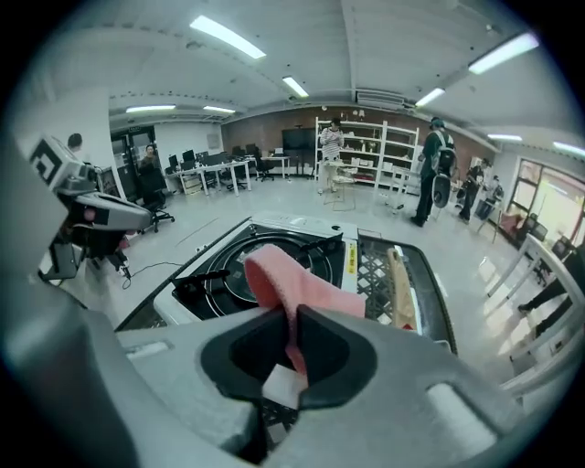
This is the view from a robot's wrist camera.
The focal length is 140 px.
(1) Looking at this photo, what's the depth of the stove at (236, 278) (m)? Roughly is fine.
Solution: 0.2
(2) As seen in the photo, which lies farther from the camera: pixel (354, 186) or the wooden stick at (399, 288)?
Solution: pixel (354, 186)
(3) Pixel (305, 207) and pixel (229, 150): how much farther off is the second one (m)? Roughly is fine.
Solution: 2.8
(4) For the log: distance between pixel (354, 186) and the wooden stick at (399, 288) (m)? Roughly is fine.
Solution: 4.0
(5) How far is pixel (229, 150) away from the stove at (236, 278) (m)? Roughly is fine.
Solution: 6.8
